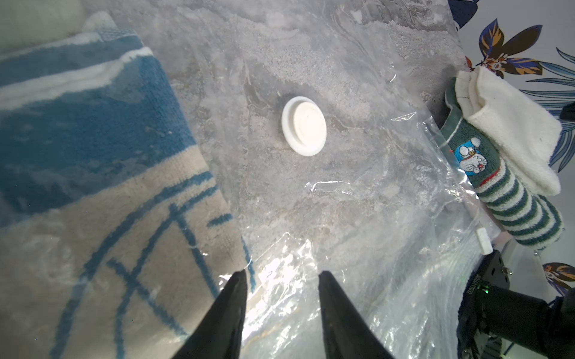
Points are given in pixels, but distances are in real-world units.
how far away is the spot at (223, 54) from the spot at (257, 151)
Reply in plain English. roughly 8.3 cm
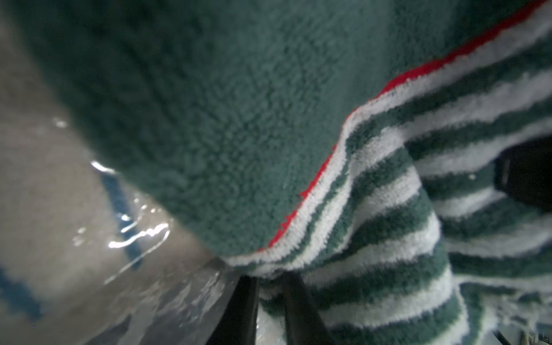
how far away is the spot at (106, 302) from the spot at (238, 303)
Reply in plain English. roughly 4.8 cm
